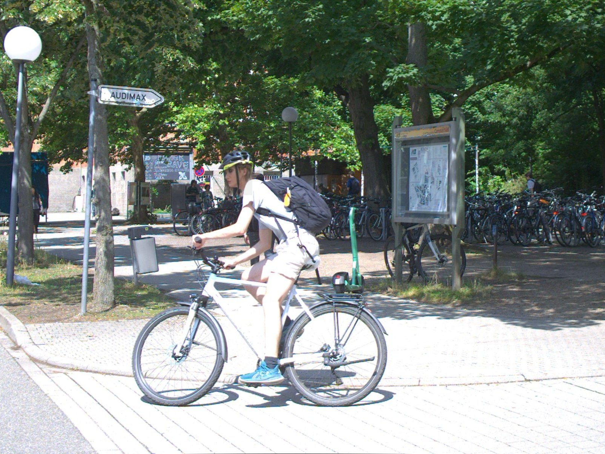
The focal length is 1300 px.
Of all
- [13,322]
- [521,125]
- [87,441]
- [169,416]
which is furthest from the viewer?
[521,125]

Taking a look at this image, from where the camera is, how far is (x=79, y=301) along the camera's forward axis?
1648 cm

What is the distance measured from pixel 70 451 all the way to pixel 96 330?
6030 millimetres

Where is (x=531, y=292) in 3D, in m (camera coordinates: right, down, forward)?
(2.79, 0.79, 15.88)

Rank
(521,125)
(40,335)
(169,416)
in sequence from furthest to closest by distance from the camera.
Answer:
(521,125), (40,335), (169,416)

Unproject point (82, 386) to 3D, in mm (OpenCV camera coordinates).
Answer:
(-1747, 1254, 10279)

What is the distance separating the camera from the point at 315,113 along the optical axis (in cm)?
5218

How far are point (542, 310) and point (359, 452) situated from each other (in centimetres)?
725

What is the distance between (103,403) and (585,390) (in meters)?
3.48

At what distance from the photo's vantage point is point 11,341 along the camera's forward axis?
13566 mm

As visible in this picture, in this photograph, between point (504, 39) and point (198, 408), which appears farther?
point (504, 39)

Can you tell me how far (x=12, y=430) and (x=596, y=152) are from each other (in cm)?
4162

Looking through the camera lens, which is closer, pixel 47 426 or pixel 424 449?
pixel 424 449

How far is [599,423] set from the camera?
26.5 feet

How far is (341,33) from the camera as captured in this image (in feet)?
76.1

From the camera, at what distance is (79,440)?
26.8 feet

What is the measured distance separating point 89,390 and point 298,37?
14259mm

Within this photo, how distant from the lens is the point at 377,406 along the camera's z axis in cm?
874

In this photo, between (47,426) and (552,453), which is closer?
(552,453)

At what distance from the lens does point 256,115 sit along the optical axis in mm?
51585

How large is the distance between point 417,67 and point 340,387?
14.8m

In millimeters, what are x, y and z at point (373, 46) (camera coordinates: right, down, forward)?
(1291, -3237, 23423)

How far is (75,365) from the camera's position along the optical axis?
1138cm
